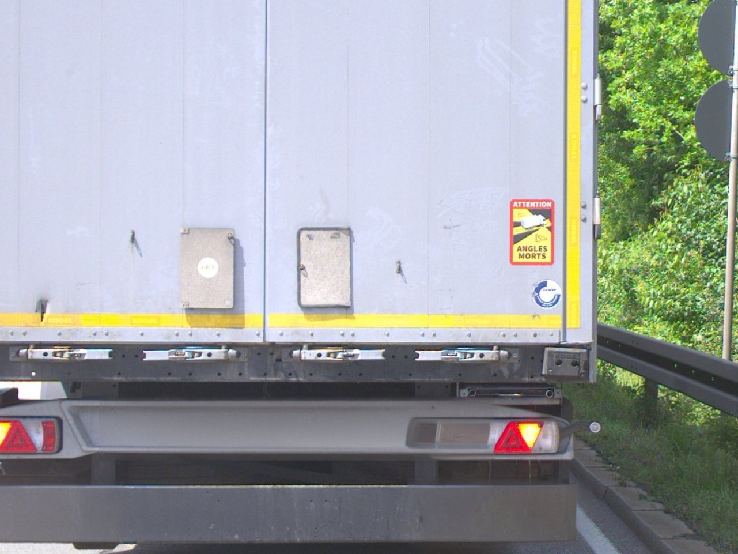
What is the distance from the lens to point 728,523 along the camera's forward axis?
9.98 m

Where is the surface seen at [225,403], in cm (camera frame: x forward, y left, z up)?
(1120, 81, -71)

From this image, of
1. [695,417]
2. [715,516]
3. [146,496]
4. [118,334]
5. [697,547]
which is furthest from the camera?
[695,417]

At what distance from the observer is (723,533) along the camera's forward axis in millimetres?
9516

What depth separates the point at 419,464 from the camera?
840 centimetres

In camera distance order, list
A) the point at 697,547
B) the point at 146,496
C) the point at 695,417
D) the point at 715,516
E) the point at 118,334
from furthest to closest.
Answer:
the point at 695,417 > the point at 715,516 > the point at 697,547 > the point at 146,496 > the point at 118,334

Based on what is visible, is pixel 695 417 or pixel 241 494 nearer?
pixel 241 494

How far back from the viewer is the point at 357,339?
24.5ft

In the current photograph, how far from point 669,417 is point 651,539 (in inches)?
189

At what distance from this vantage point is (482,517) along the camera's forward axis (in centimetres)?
762

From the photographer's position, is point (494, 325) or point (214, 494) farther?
point (214, 494)

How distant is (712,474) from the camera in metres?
11.1

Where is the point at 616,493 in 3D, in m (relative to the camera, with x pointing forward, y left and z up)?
(11.67, -1.46, -1.27)

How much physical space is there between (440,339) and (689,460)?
226 inches

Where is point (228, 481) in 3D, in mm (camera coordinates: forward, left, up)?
(8643, 615, -885)

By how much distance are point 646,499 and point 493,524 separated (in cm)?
357

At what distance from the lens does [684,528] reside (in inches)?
394

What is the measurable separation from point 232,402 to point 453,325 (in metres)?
4.43

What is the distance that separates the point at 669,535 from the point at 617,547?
12.1 inches

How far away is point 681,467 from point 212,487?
4149mm

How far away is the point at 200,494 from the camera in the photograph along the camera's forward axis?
338 inches

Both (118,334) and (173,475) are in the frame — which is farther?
(173,475)

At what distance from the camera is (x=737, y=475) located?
11.6 meters
